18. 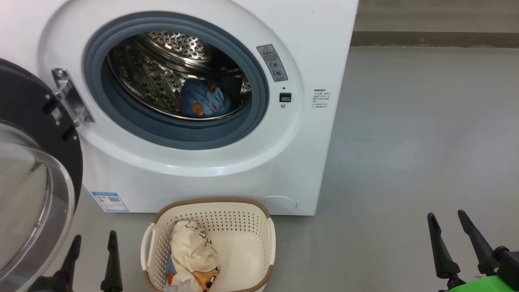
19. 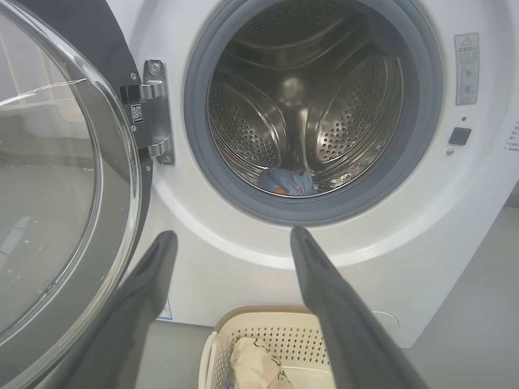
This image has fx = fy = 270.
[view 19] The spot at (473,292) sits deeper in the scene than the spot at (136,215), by twenty inches.
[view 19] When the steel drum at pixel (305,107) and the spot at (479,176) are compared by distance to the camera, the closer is the spot at (479,176).
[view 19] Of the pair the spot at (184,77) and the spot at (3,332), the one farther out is the spot at (184,77).
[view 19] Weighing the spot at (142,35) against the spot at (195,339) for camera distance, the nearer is the spot at (142,35).
